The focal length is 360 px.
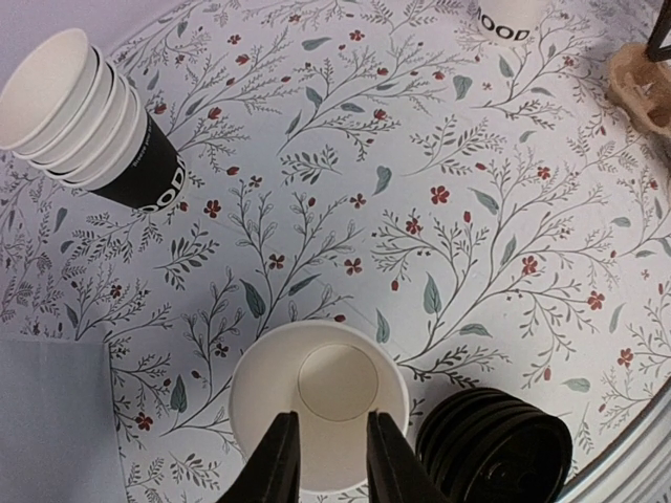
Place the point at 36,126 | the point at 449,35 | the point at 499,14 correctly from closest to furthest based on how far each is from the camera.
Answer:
the point at 36,126 → the point at 499,14 → the point at 449,35

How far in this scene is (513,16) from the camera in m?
0.27

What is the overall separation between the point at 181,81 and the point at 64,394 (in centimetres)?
33.9

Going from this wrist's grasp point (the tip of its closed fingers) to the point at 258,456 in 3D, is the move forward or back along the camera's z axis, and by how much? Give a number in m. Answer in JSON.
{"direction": "back", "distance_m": 0.025}

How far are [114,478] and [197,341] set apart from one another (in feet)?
0.55

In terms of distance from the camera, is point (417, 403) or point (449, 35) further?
point (449, 35)

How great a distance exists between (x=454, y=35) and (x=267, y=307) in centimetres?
33.6

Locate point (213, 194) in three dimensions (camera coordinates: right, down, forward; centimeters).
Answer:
(-10.8, -4.7, 31.0)

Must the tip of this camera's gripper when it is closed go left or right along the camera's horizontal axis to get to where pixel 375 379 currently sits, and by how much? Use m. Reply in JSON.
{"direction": "right", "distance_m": 0.030}

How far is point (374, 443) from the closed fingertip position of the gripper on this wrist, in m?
0.02

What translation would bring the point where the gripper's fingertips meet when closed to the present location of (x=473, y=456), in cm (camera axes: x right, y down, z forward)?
(7.3, 5.7, 6.0)

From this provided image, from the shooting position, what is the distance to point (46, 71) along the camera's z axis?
0.522 feet

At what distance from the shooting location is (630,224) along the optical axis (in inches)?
10.15

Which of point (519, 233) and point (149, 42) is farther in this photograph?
point (149, 42)

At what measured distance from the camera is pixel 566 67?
0.30 m

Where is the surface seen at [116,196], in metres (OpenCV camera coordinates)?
(-0.173, -0.040, 0.249)

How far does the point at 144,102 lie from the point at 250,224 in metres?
0.22

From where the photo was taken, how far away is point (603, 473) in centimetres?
20.9

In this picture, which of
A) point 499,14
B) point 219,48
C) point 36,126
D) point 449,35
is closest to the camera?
point 36,126

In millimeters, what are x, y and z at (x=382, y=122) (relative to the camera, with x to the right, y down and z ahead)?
(45, -113, 308)

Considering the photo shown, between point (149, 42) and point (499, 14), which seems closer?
point (499, 14)

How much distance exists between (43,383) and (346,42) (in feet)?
1.38

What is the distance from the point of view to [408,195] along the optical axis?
28.9 centimetres

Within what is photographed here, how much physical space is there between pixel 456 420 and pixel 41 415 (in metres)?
0.29

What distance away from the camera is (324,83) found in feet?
1.07

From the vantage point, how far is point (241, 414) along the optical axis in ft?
0.54

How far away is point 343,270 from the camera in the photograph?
0.28 meters
